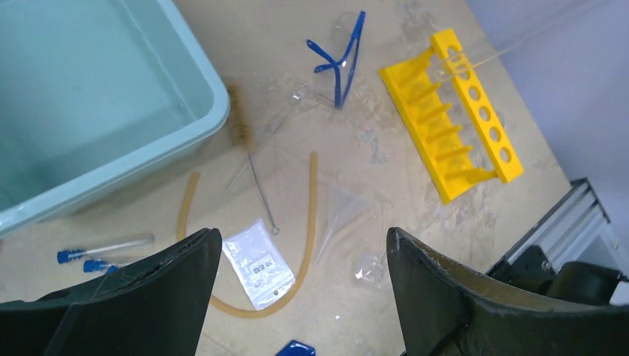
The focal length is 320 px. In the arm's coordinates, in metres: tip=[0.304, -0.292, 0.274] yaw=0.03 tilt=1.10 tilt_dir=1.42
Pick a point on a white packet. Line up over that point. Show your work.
White packet: at (258, 263)
Going straight down, the gripper lands at: (242, 248)
Offset right in the image ≈ 0.020 m
Offset up in the image ≈ -0.018 m
Image right, in the arm's axes = (cos(yaw), sin(yaw)) = (cos(0.03), sin(0.03)) = (1.000, 0.030)
Image up, in the arm's axes = (-sin(yaw), cos(yaw)) = (-0.030, 1.000)
Move = offset right · image right + offset up · image up = 0.020 · (1.000, 0.030) + (-0.018) · (-0.030, 1.000) = (0.021, -0.017) m
Goal = tip + move = (0.304, -0.292) + (0.021, -0.017) = (0.325, -0.309) m
Distance to move = √(0.021² + (-0.017)²) = 0.027 m
Lined up to begin with (within 0.02 m)? 0.027 ≥ 0.02, so no
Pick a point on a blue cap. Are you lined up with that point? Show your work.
Blue cap: at (68, 255)
Going straight down, the gripper lands at: (242, 248)
Offset right in the image ≈ -0.173 m
Offset up in the image ≈ -0.009 m
Image right, in the arm's axes = (cos(yaw), sin(yaw)) = (cos(0.03), sin(0.03)) = (1.000, 0.030)
Image up, in the arm's axes = (-sin(yaw), cos(yaw)) = (-0.030, 1.000)
Move = offset right · image right + offset up · image up = -0.173 · (1.000, 0.030) + (-0.009) · (-0.030, 1.000) = (-0.173, -0.014) m
Goal = tip + move = (0.304, -0.292) + (-0.173, -0.014) = (0.131, -0.306) m
Distance to move = √((-0.173)² + (-0.014)²) = 0.174 m
Lined up (within 0.02 m)? 0.174 ≥ 0.02, so no
